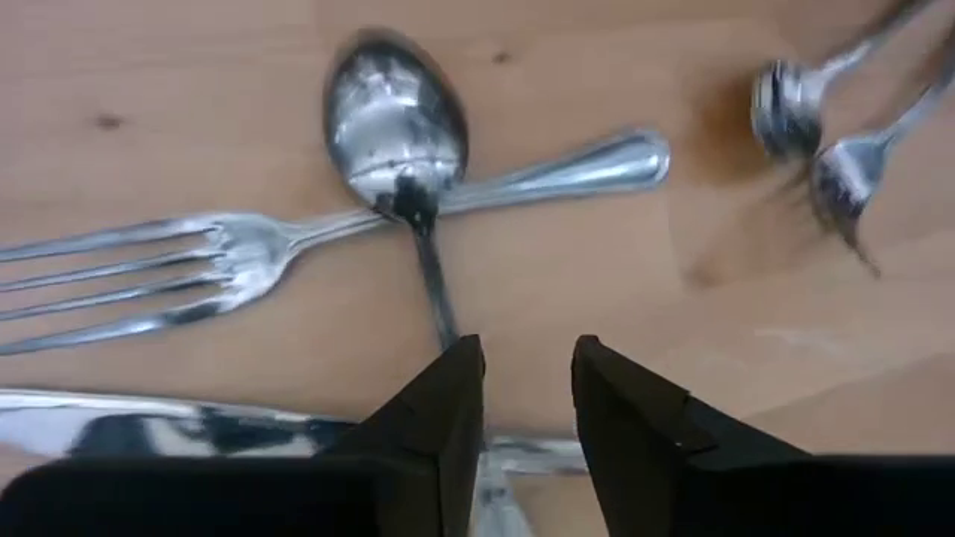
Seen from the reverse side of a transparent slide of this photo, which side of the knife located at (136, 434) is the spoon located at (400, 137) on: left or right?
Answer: Left
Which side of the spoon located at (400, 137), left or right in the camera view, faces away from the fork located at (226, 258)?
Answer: Right
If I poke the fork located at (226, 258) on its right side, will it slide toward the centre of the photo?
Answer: No
